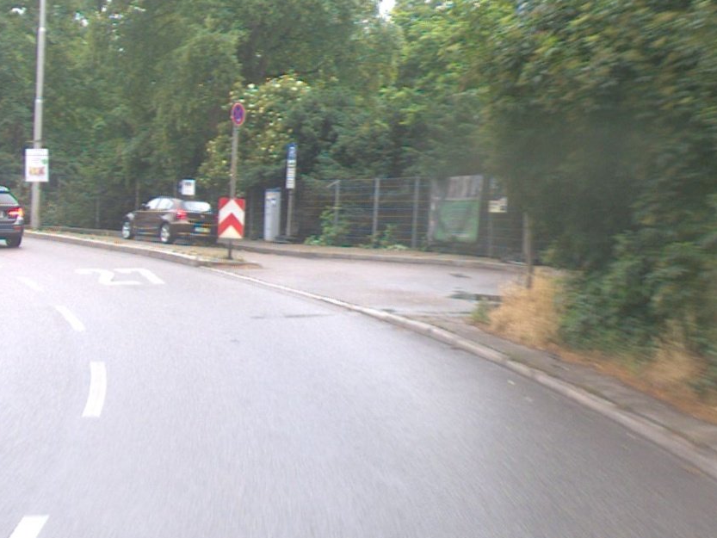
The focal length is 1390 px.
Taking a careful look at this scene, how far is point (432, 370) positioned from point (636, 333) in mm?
1812

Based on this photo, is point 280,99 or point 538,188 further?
point 280,99

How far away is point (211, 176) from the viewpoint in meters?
48.0

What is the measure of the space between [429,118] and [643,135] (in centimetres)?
2793

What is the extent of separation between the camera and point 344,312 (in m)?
17.8

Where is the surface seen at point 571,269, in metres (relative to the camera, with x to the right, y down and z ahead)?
(2.14, 0.00, 13.81)

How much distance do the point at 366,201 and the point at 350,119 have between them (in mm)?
3814

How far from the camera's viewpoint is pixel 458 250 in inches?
1378

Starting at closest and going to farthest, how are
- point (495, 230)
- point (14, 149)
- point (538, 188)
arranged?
point (538, 188)
point (495, 230)
point (14, 149)

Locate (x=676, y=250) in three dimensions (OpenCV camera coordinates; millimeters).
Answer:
(2580, -134, 11128)

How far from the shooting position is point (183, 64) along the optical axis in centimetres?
4747

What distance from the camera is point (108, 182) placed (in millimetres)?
56047

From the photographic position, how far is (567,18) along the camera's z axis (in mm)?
12741

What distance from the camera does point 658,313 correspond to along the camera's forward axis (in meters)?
12.0

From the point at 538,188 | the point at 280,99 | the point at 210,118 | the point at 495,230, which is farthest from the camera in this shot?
the point at 210,118

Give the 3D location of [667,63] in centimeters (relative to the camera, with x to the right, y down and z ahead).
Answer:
(261, -165, 1153)

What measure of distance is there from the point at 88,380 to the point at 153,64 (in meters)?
41.3

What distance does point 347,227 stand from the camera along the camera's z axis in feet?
140

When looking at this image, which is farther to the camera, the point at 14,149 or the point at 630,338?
the point at 14,149

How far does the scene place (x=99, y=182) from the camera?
55895 millimetres

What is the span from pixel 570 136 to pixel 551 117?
0.69m

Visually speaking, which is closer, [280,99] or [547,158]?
[547,158]

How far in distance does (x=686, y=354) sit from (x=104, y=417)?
442 cm
